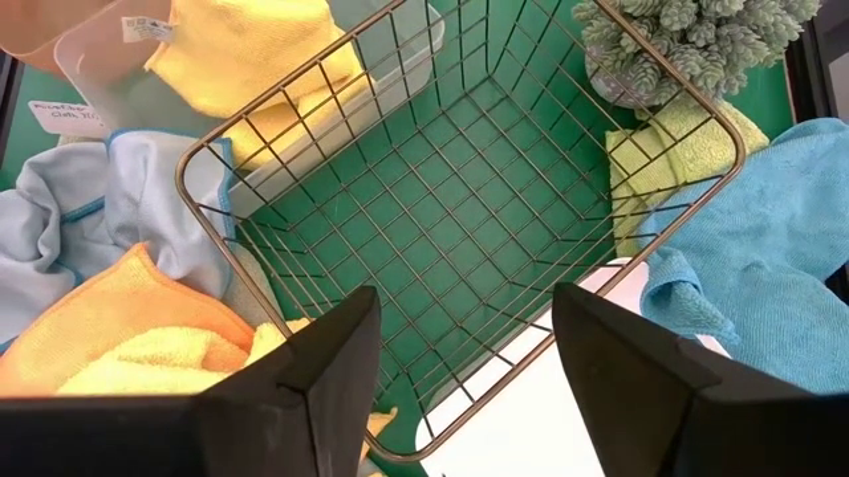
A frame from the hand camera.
the blue towel at (740, 266) left or right of hand: Right.
axial distance tip to the soft orange microfiber towel at (130, 300): 164 mm.
fingers to the yellow towel at (699, 158) forward along the gripper's axis: 250 mm.
TCP lateral offset to the soft orange microfiber towel at (130, 300): 212 mm to the left.
side shift to align with the yellow towel at (699, 158): 213 mm to the right.
